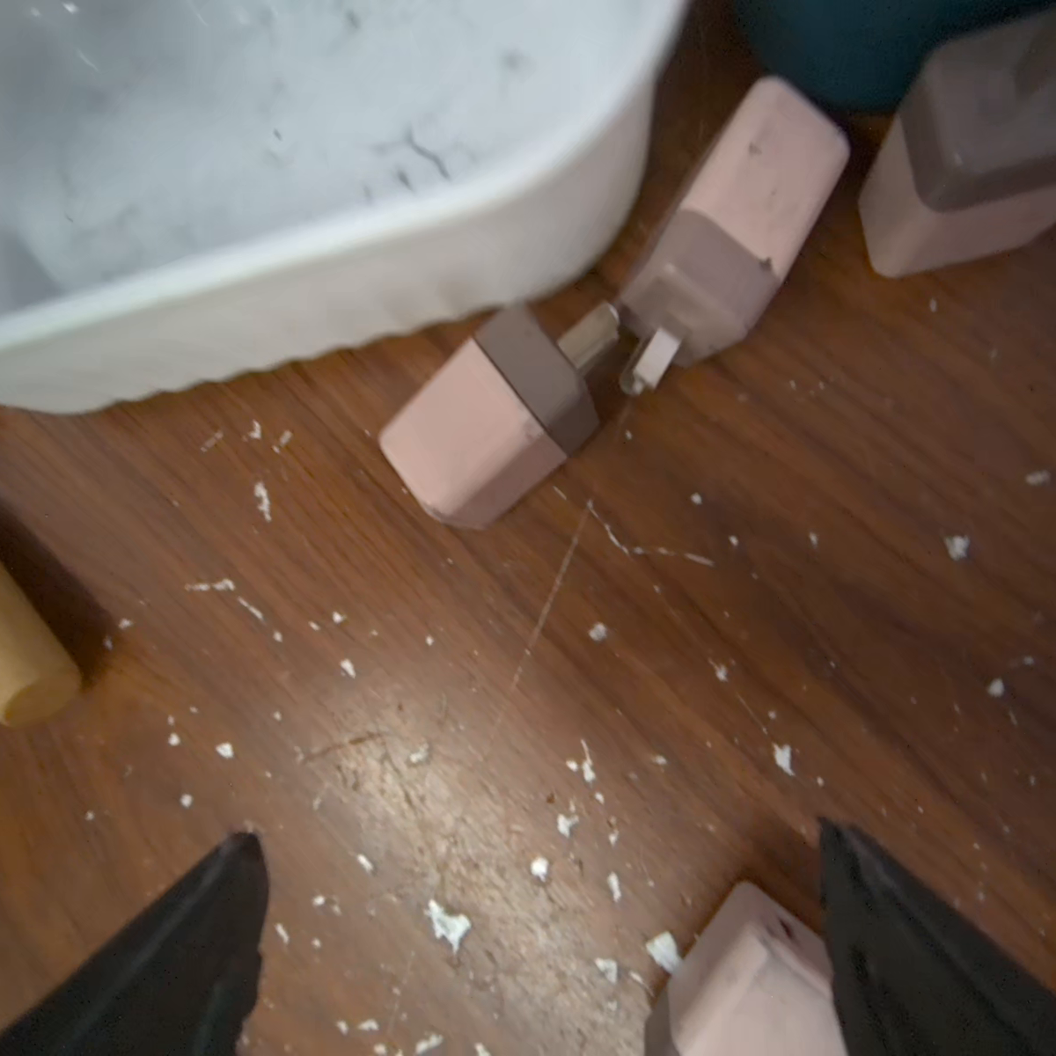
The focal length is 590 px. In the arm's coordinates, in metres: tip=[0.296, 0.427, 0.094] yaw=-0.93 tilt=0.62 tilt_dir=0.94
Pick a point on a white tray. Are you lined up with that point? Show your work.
White tray: at (157, 195)
Going straight down, the gripper lands at: (570, 764)
Error right in the picture ≈ -0.134 m
Error up in the picture ≈ 0.163 m
Picture right, in the arm's axes = (cos(yaw), sin(yaw)) = (cos(-0.93), sin(-0.93)) = (0.598, -0.802)
Picture up, in the arm's axes = (-sin(yaw), cos(yaw)) = (0.802, 0.598)
Move = error right × picture right + error up × picture up = -0.134 × (0.598, -0.802) + 0.163 × (0.802, 0.598) = (0.051, 0.205) m
New position = tip + move = (0.296, 0.427) + (0.051, 0.205) = (0.347, 0.632) m
Distance to move = √(0.051² + 0.205²) = 0.211 m
Lined up (within 0.02 m)? 0.211 ≥ 0.02, so no
